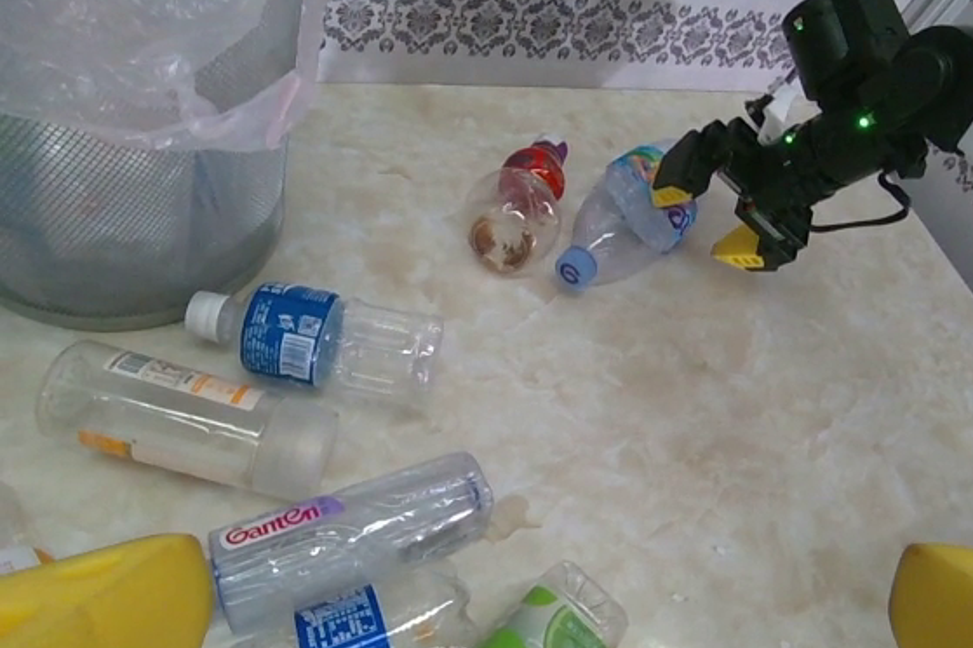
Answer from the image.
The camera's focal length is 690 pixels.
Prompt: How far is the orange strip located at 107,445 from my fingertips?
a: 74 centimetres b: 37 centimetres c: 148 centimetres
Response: b

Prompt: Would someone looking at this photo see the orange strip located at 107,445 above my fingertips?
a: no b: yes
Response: b

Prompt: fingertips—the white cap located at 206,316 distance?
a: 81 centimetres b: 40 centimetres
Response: b

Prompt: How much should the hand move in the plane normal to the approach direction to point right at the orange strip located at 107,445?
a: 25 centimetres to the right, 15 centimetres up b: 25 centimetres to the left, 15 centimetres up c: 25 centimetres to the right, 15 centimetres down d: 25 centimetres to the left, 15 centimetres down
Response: d

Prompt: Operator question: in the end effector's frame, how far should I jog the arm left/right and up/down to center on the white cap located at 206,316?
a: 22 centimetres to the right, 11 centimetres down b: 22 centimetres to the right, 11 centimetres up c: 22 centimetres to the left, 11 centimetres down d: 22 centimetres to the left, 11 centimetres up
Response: c

